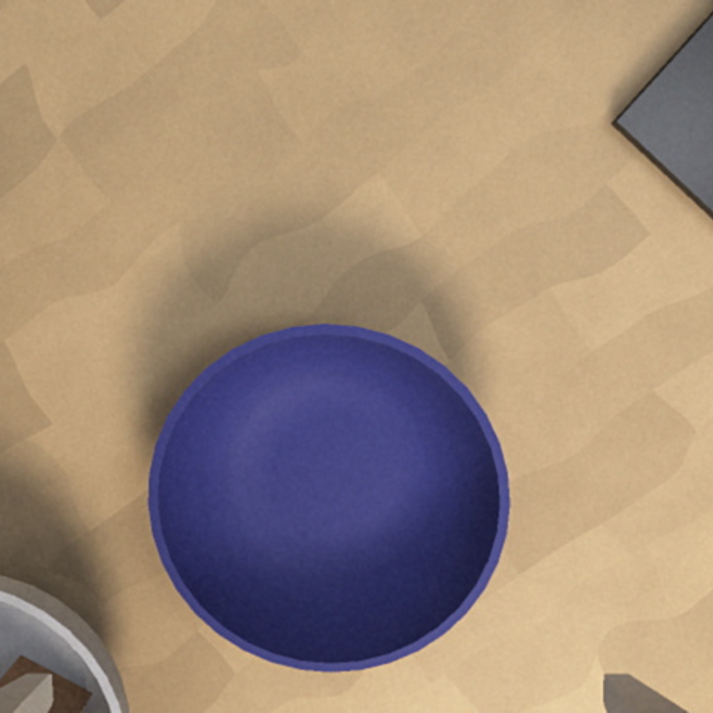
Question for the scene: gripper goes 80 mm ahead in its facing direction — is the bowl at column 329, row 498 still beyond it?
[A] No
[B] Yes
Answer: B
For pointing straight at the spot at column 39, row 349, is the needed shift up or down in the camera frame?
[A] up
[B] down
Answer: A
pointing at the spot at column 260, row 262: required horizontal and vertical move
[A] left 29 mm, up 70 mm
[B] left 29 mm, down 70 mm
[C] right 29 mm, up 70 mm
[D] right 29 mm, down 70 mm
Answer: A
